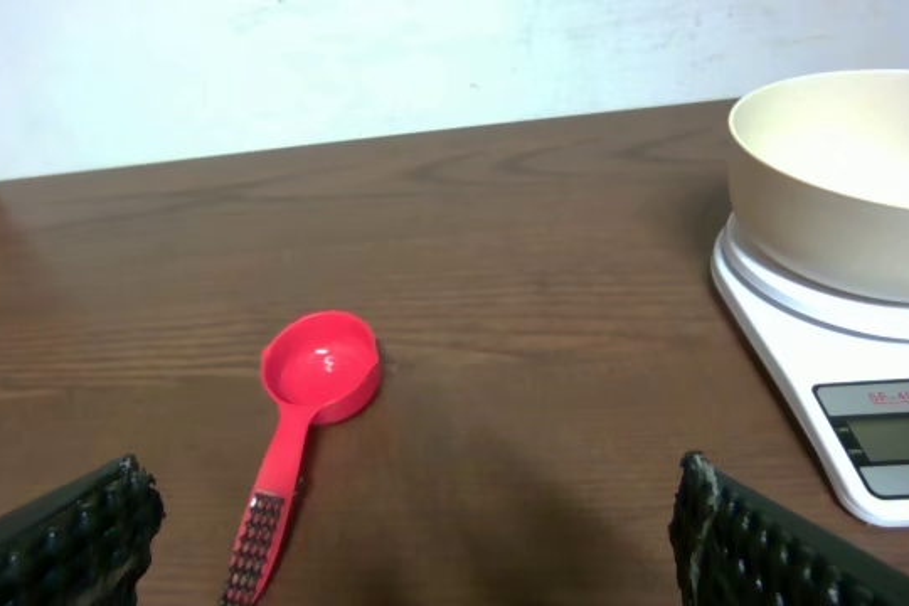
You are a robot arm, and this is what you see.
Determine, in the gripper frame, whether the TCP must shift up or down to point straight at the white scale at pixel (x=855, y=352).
Down.
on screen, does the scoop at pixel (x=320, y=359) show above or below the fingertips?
Above.
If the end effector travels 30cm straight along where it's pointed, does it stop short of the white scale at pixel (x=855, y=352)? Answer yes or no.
no
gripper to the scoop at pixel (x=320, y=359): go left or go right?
Left.
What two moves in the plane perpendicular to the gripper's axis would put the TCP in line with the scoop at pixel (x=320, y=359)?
5.9cm left, then 10.1cm down.
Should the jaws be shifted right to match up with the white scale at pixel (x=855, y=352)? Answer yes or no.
yes
